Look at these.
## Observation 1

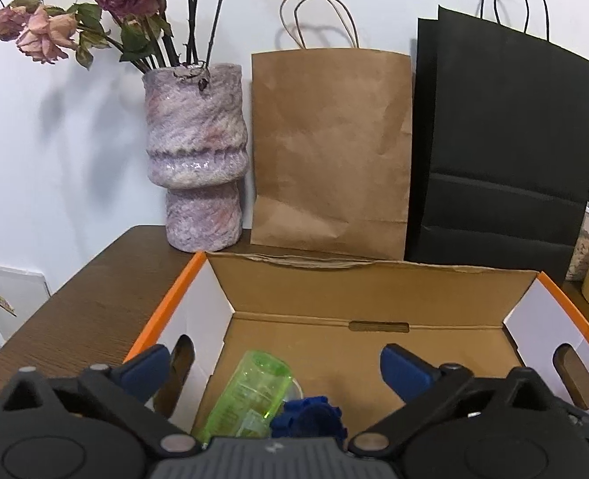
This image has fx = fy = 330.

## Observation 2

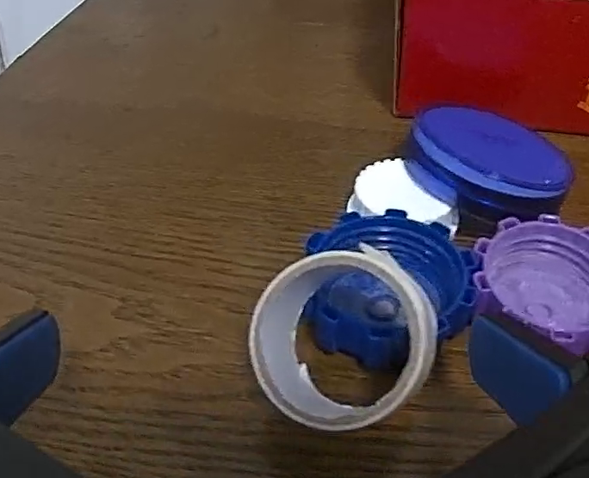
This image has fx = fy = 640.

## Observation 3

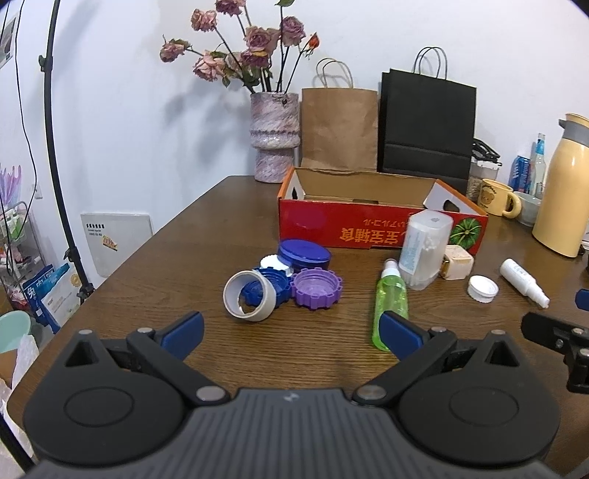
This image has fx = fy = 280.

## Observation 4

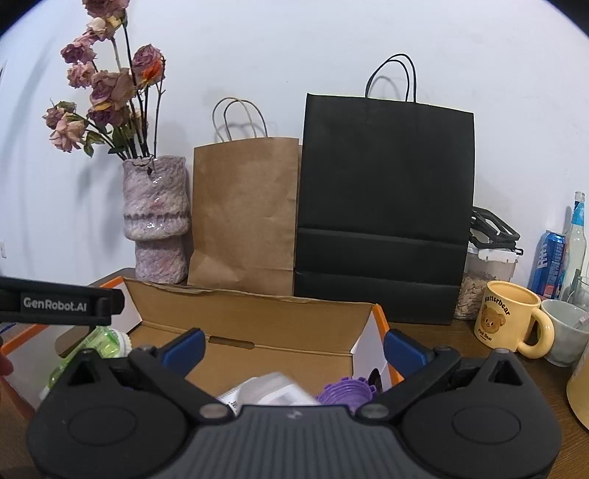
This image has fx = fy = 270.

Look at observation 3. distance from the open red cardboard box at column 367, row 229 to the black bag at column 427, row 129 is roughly 42.0cm
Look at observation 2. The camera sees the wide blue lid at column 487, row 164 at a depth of 21.8cm.
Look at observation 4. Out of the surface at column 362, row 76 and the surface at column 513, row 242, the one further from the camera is the surface at column 362, row 76.
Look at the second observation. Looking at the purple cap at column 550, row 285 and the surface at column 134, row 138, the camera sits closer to the purple cap at column 550, row 285.
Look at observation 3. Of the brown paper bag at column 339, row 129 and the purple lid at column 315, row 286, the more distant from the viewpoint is the brown paper bag.
